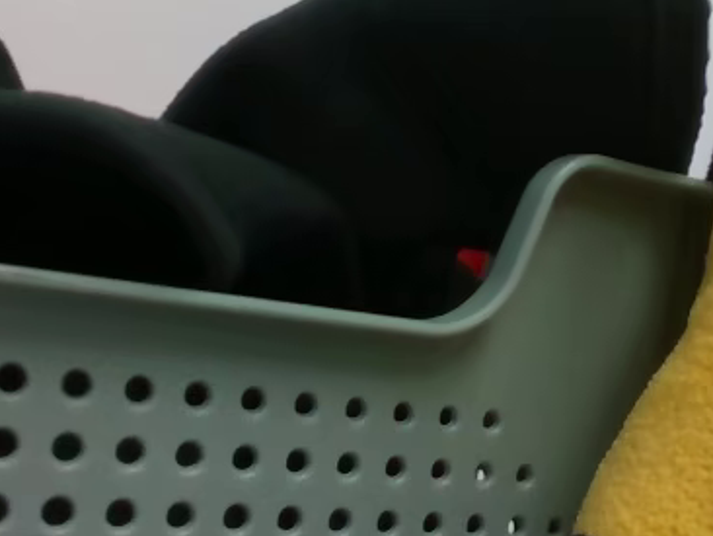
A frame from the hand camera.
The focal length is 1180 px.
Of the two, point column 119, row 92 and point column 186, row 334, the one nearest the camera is point column 186, row 334.
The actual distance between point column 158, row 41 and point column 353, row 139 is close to 0.253 m.
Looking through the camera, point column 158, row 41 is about 0.457 m away.
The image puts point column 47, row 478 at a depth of 0.187 m.
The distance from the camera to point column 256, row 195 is 0.197 m.
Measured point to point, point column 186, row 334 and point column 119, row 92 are 0.276 m apart.
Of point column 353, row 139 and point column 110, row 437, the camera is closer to point column 110, row 437.
